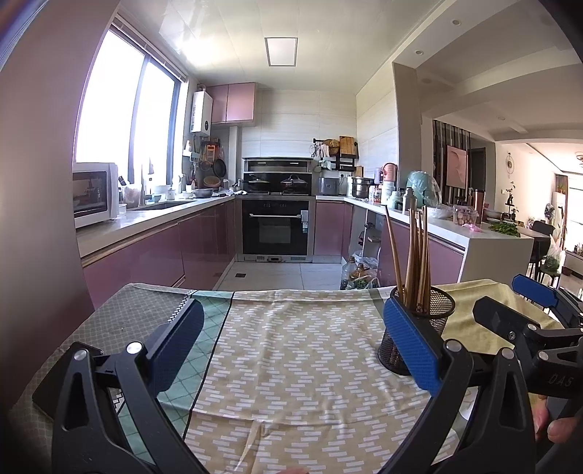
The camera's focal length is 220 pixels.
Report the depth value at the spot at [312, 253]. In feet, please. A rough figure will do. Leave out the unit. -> 8
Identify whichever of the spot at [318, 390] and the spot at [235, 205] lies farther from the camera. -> spot at [235, 205]
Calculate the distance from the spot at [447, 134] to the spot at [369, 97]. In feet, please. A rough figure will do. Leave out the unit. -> 6
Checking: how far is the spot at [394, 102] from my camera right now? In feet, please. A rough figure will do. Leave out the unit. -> 5
